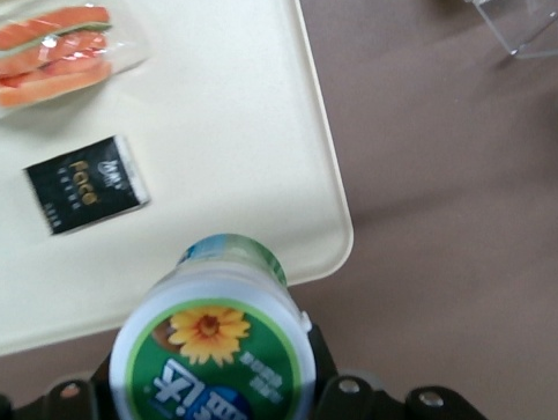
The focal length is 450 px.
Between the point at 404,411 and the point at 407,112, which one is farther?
the point at 407,112

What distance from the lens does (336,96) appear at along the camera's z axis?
1.101ft

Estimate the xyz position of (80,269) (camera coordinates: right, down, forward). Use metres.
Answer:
(-0.161, 0.048, 0.353)

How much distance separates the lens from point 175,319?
0.116 m

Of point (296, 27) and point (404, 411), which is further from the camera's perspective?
point (296, 27)

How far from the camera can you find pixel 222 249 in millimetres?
162

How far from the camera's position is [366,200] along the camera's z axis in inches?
13.93

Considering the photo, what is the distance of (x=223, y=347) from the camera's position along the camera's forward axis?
0.117 meters

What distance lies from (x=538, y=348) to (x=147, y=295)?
0.379 metres

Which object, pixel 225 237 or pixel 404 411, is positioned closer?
pixel 404 411

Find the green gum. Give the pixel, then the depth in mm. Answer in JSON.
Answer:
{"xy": [211, 371], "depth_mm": 118}

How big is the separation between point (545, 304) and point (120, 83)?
383 millimetres

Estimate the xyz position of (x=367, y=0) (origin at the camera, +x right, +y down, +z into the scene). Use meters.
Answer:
(0.065, -0.153, 0.321)

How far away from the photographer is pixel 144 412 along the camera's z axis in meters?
0.118

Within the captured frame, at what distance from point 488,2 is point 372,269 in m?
0.217

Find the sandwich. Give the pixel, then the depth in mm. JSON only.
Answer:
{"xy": [19, 54], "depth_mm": 236}

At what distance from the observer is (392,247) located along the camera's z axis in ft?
1.190

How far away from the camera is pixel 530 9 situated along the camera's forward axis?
0.326 meters

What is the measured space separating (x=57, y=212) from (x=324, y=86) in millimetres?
218
